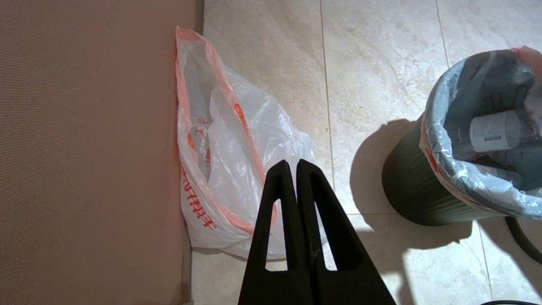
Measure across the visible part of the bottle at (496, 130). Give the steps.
True size ≈ 6.0 cm
Edge pixels: (495, 113), (499, 150)
Size in the image = √((499 - 495)² + (150 - 113)²) = 37 px
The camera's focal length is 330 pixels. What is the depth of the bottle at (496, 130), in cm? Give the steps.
Depth = focal length × true size / size in the image = 330 × 6.0 / 37 = 53.5 cm
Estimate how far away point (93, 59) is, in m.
0.277
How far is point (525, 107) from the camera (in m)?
0.487
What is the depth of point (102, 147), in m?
0.293
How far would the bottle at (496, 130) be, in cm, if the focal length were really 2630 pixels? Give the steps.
Depth = focal length × true size / size in the image = 2630 × 6.0 / 37 = 426.5 cm
